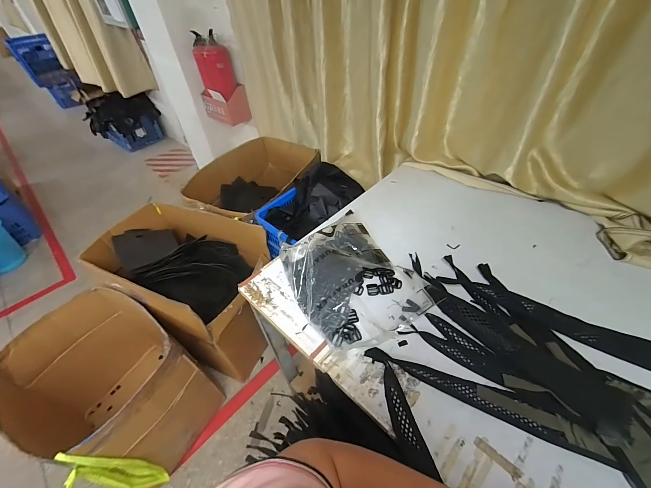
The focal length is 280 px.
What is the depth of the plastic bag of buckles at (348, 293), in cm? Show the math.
Opposite edges: (316, 232), (390, 338)
True size ≈ 30.1 cm
Apparent size = √((390 − 316)² + (338 − 232)²) = 129 px
Distance = focal length × true size / apparent size = 280 × 30.1 / 129 = 65.3 cm
